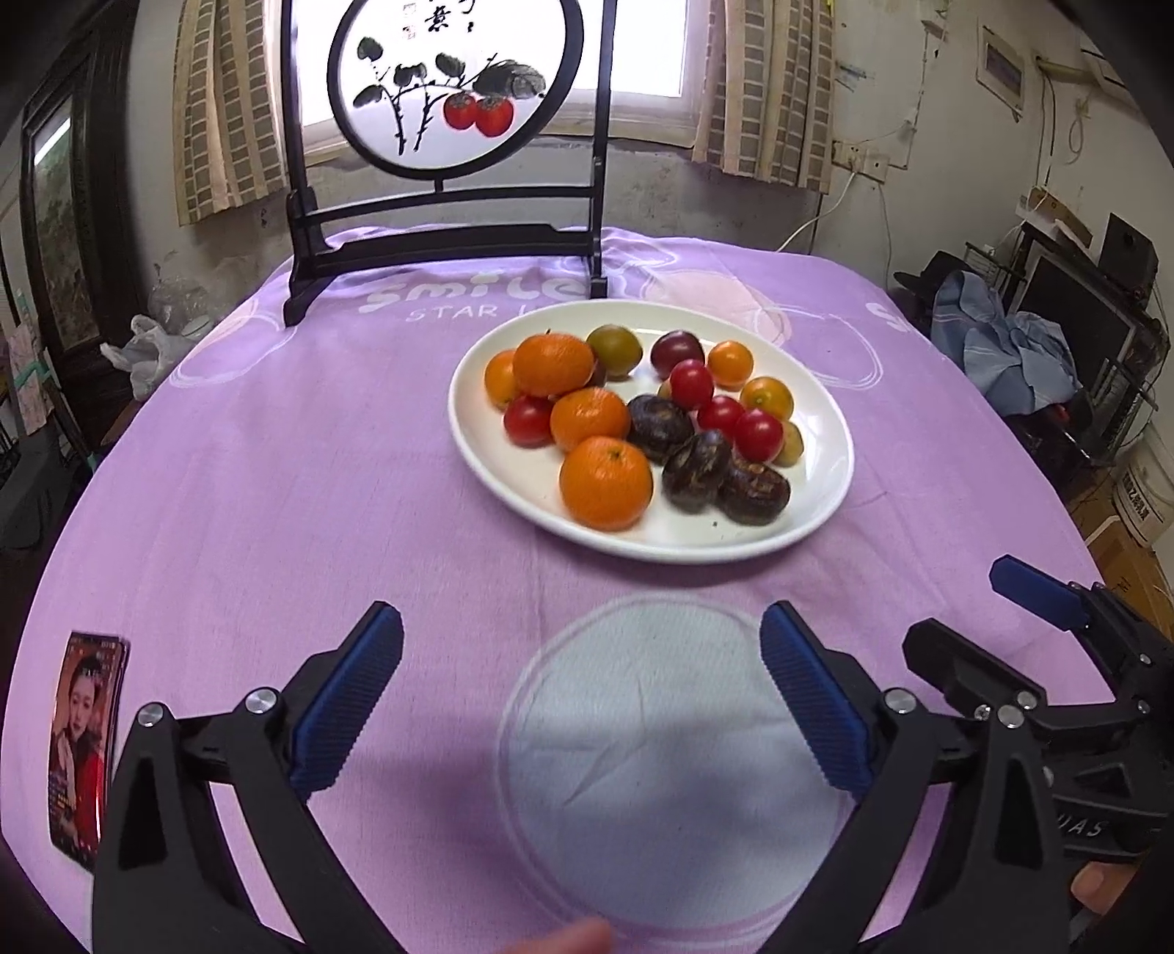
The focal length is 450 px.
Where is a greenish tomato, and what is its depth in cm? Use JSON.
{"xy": [615, 351], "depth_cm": 30.3}
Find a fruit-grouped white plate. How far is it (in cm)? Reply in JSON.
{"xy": [830, 470], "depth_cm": 24.6}
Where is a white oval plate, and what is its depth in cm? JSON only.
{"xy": [826, 507], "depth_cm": 20.8}
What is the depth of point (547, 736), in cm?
16.3
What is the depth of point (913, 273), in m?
1.009
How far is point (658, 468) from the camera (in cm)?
25.9
